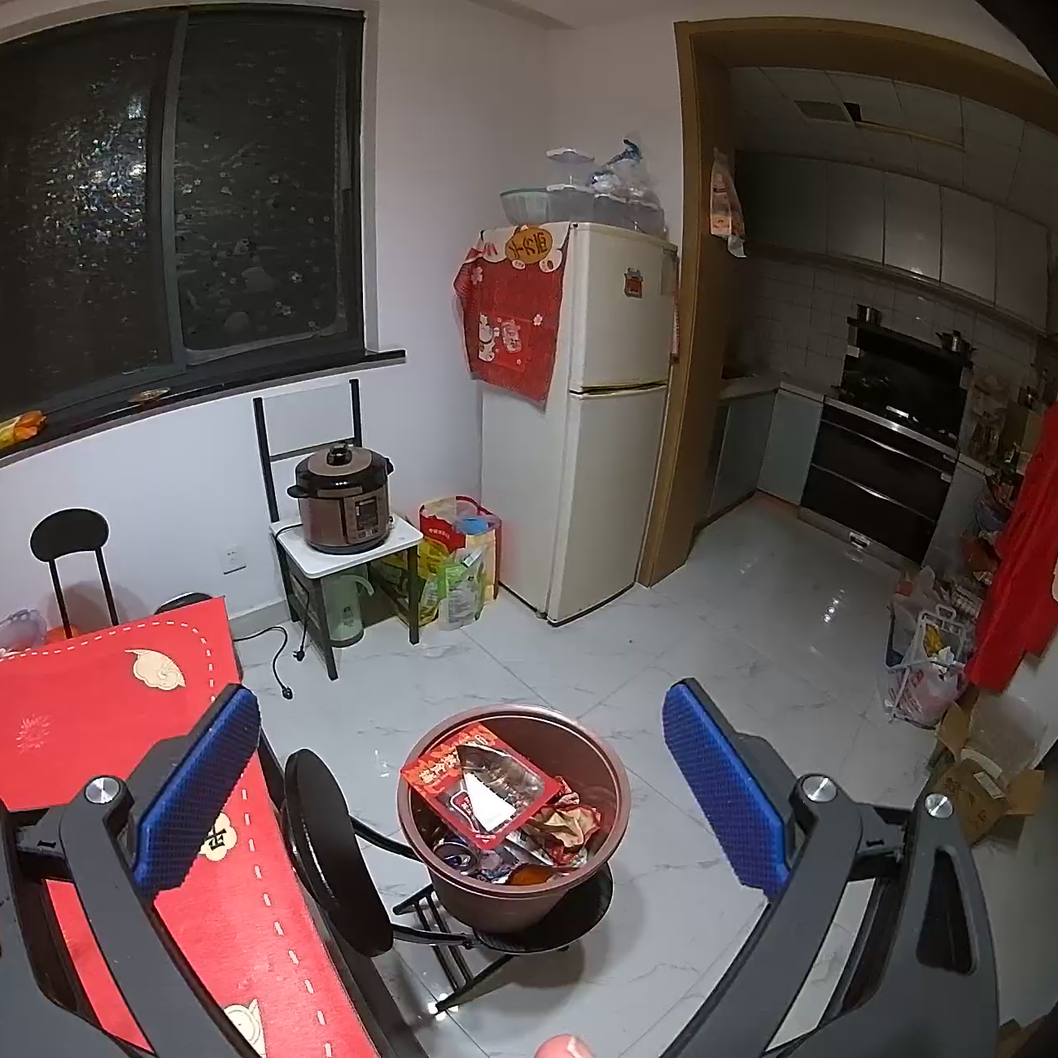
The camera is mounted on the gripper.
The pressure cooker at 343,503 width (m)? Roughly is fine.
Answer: Around 0.27 metres, I'd say.
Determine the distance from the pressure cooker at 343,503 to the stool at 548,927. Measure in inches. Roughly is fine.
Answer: About 43 inches.
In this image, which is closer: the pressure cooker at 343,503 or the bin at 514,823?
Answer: The bin is closer to the camera.
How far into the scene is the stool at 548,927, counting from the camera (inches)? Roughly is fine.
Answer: It's about 22 inches away.
